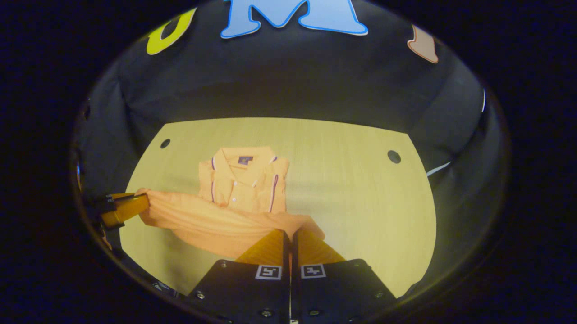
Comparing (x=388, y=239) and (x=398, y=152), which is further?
(x=398, y=152)

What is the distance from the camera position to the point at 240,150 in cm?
42.2

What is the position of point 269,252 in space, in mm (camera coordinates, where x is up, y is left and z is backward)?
(-74, 14, -90)

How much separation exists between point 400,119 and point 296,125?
40.4 cm

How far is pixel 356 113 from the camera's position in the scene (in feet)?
1.42

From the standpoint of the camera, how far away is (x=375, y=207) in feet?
0.99

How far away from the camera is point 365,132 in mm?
476

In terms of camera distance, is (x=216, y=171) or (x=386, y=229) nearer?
(x=386, y=229)

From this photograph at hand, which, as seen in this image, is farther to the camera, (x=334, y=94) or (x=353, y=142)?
(x=353, y=142)

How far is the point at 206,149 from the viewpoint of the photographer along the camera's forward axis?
1.415ft

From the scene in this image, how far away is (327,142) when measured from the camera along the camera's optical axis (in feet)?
1.46

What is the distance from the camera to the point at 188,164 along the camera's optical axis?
39.0cm

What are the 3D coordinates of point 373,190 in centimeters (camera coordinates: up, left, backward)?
(-7.5, -22.4, -33.1)

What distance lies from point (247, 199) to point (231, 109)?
1.264 ft

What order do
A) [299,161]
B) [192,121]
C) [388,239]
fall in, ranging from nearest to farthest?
[388,239], [299,161], [192,121]

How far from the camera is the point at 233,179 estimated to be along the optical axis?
1.171 feet

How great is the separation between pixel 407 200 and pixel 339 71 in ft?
1.48

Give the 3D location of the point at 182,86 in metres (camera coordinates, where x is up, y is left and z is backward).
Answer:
(0.341, 0.404, -0.356)

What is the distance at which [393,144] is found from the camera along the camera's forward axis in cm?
43.6

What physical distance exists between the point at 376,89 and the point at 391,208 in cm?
39.1

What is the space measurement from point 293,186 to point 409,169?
0.39 meters

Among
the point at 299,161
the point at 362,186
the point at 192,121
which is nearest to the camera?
the point at 362,186

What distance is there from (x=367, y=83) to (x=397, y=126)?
24.9 cm
